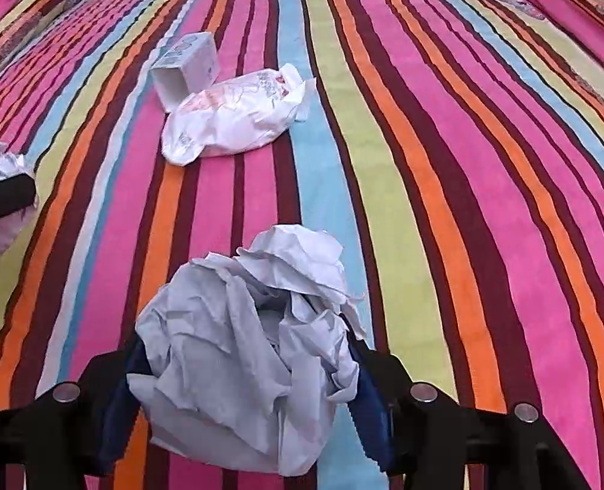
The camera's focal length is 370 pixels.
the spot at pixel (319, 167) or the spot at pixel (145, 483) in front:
the spot at pixel (145, 483)
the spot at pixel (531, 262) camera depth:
7.7in
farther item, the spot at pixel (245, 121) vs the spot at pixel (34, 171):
the spot at pixel (34, 171)
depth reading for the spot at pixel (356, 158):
9.9in
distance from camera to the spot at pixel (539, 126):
10.5in
